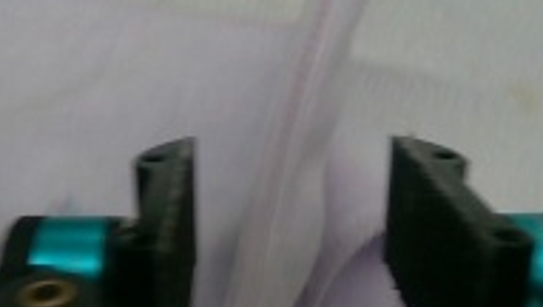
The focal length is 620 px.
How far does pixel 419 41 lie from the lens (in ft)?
0.606

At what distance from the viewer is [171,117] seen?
183 mm

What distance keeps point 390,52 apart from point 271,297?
9.5 cm

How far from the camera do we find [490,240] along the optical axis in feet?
0.238

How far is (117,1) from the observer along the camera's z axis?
0.224 meters

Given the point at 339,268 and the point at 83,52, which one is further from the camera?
the point at 83,52

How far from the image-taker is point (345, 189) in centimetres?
15.2

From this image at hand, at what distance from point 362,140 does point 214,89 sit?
0.156ft

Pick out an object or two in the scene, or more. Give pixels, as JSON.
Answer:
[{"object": "towel", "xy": [288, 240]}]

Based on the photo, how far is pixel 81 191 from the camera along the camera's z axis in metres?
0.172

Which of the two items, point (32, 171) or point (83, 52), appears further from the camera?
point (83, 52)

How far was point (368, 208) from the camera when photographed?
0.144 m

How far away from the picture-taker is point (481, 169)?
155mm

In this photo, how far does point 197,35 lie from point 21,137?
2.56 inches

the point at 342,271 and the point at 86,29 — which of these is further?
the point at 86,29

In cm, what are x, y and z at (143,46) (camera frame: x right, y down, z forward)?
(-4.3, -3.5, 20.4)

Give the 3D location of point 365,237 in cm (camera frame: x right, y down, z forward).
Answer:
(2.1, 1.9, 13.9)

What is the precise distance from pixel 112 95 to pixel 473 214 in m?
0.140
